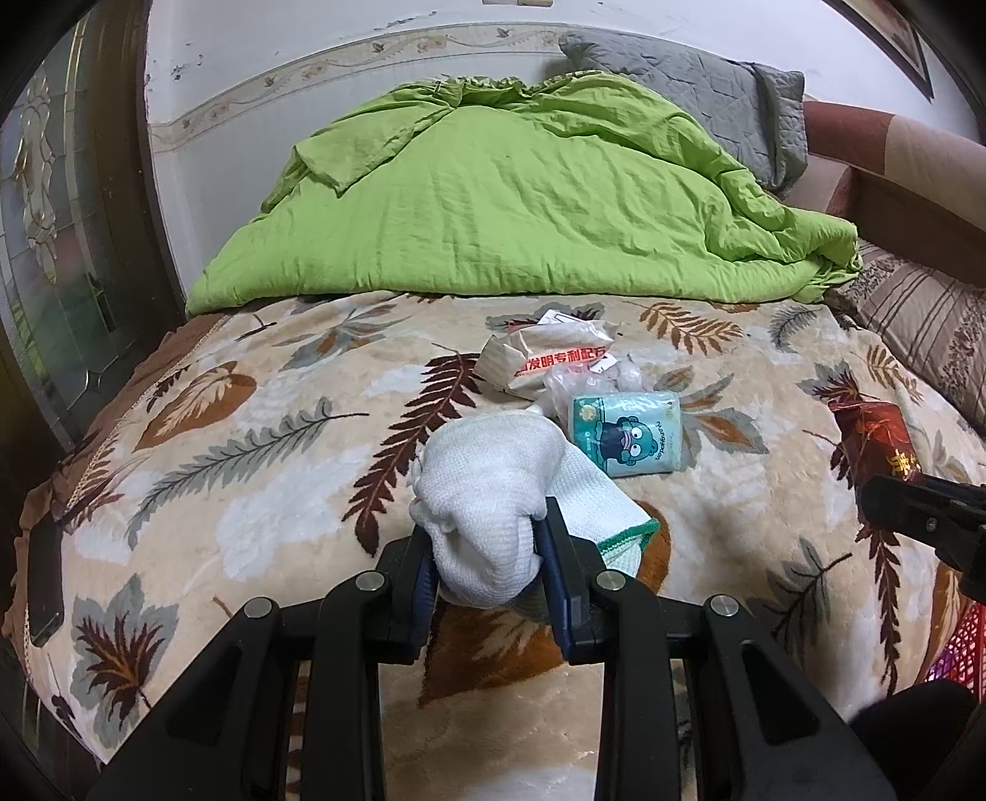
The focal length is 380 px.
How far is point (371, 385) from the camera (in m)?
0.324
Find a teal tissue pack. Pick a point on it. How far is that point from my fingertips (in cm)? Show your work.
Where the fingertips would meet: pixel (490, 508), depth ≈ 13.1 cm
Teal tissue pack: pixel (628, 432), depth ≈ 23.3 cm
Forward = object depth - fingertip depth = 23.3 - 13.1 = 10.2 cm
Right of the fingertips ≈ 8.9 cm
Down from the fingertips ≈ -2.1 cm
Distance = √(forward² + right² + down²) = √(10.2² + 8.9² + (-2.1)²) = 13.7 cm
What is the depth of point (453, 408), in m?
0.314
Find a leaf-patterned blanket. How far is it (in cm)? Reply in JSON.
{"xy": [254, 471], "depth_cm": 25.4}
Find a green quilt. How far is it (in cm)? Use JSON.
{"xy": [570, 185], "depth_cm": 54.1}
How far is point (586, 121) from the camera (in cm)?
58.6
